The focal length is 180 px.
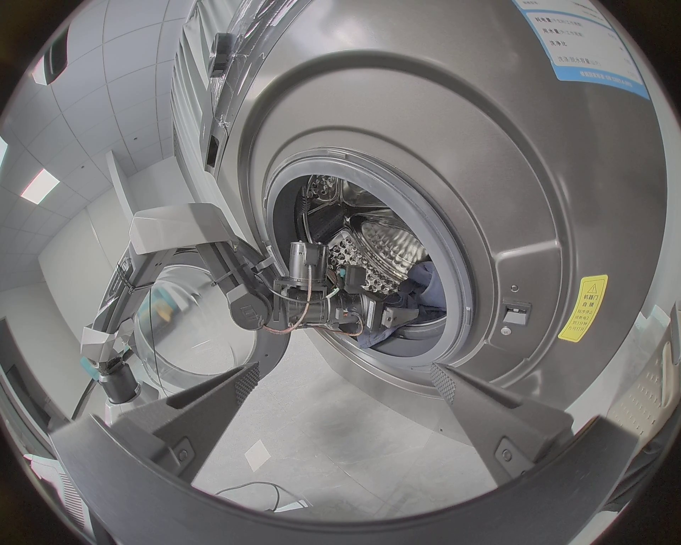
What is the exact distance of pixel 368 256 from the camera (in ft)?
1.87

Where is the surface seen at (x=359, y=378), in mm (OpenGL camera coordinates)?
(49, -287, -453)

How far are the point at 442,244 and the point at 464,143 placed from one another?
0.06m

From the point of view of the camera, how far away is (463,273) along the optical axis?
11.5cm

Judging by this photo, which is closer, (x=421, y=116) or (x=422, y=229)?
(x=421, y=116)

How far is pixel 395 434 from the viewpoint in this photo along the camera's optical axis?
38.6 cm

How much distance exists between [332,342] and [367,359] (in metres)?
0.11

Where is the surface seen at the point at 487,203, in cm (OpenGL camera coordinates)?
(8.2, 3.8, -8.3)

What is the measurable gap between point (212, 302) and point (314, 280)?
0.25 m

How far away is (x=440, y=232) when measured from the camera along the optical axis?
4.39 inches

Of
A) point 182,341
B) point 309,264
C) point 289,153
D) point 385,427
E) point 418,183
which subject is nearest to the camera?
point 418,183

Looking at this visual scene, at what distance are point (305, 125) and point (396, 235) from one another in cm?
41.2

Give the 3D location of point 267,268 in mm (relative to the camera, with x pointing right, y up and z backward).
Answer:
(-153, 7, -373)

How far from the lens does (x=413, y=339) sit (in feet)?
0.91

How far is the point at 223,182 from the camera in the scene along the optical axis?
0.31m

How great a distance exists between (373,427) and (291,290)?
48.2cm

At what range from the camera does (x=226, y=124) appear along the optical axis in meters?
0.18

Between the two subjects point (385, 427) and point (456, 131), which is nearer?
point (456, 131)

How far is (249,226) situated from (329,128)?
0.29 meters

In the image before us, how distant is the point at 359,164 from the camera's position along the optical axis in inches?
4.84

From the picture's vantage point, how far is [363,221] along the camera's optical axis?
1.828ft

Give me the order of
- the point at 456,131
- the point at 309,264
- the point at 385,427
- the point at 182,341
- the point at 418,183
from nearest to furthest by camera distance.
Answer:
the point at 456,131 → the point at 418,183 → the point at 309,264 → the point at 182,341 → the point at 385,427

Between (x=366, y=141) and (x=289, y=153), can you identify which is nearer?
(x=366, y=141)
